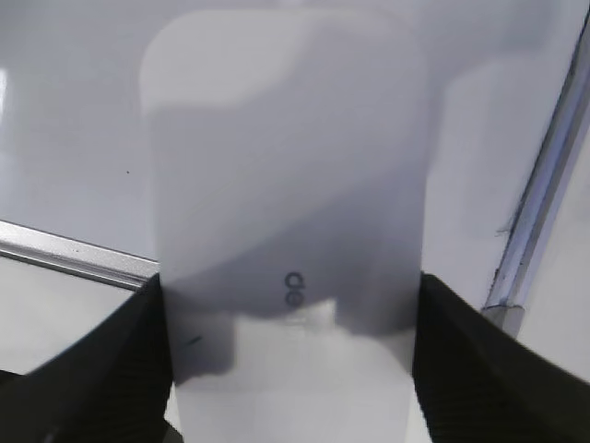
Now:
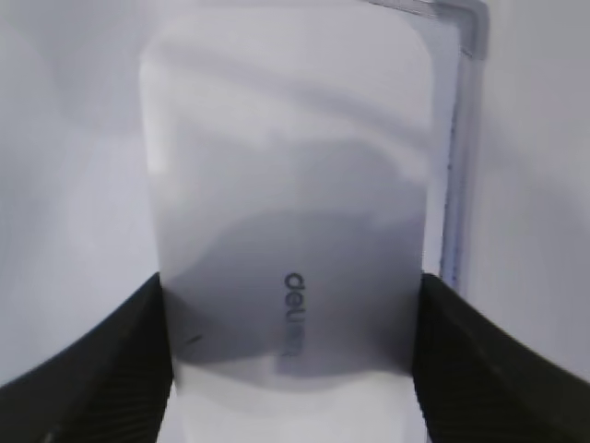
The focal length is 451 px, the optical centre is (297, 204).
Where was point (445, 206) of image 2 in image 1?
out of view
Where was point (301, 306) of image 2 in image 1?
moved
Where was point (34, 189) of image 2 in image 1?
out of view
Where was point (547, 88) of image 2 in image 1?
out of view
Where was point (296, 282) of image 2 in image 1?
moved
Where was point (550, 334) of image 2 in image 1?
out of view
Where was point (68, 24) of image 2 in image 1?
out of view
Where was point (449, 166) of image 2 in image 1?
out of view
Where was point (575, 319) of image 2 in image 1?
out of view
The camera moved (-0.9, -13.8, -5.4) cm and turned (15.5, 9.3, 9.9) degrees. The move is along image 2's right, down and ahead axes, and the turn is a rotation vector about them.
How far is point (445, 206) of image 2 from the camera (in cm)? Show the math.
Match in image 1: out of view, so can't triangulate
Estimated depth: about 34.0 cm
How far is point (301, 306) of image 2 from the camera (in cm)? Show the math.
Match in image 1: it moved, so can't triangulate
Estimated depth: about 10.5 cm
